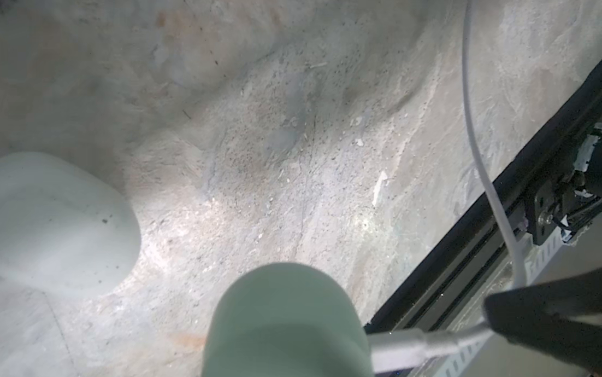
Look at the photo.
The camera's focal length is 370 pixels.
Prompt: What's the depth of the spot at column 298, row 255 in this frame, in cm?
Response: 22.1

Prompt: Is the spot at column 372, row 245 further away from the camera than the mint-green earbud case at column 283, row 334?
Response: Yes.

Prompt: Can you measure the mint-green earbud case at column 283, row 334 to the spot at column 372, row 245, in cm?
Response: 18.9

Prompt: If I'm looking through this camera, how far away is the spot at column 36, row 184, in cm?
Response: 11.5

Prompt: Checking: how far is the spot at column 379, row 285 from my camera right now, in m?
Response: 0.272

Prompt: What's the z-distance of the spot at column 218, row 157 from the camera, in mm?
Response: 177

